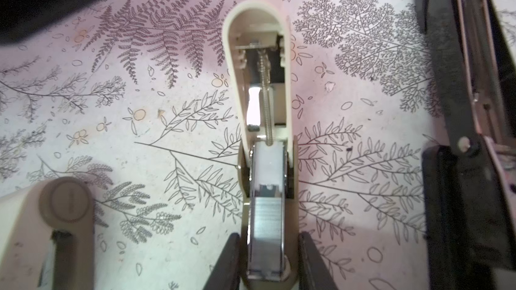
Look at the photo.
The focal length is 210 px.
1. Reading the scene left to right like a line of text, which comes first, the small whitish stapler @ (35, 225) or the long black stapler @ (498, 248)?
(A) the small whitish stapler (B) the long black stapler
A
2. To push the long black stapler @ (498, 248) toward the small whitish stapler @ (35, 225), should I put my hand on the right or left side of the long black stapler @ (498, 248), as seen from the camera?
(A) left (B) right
B
